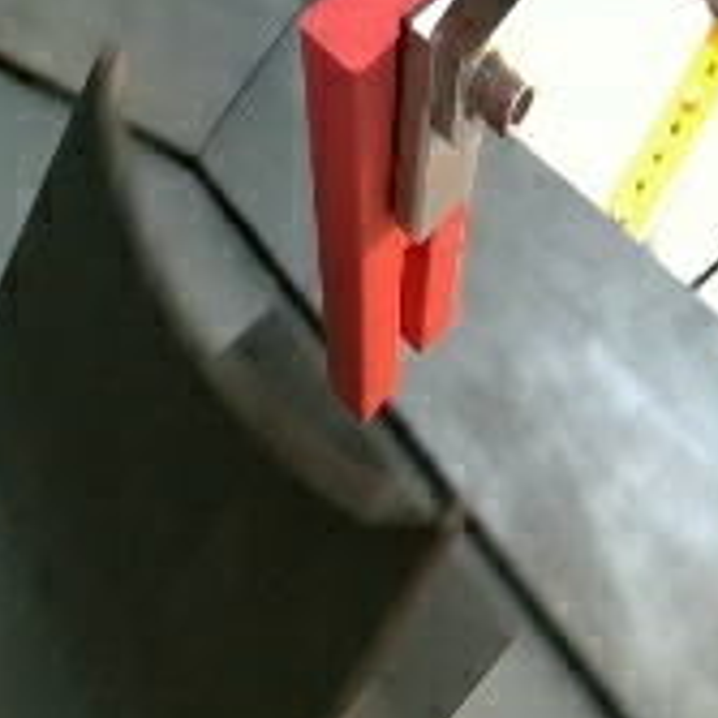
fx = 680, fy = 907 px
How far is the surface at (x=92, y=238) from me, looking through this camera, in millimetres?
150 millimetres.

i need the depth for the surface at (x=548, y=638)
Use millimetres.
314 millimetres.

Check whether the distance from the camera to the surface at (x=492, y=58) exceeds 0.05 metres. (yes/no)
Yes.

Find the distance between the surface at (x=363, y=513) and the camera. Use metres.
0.109 metres.

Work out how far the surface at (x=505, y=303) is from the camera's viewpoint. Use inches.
15.8 inches.

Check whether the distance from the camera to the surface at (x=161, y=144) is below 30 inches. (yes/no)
Yes.

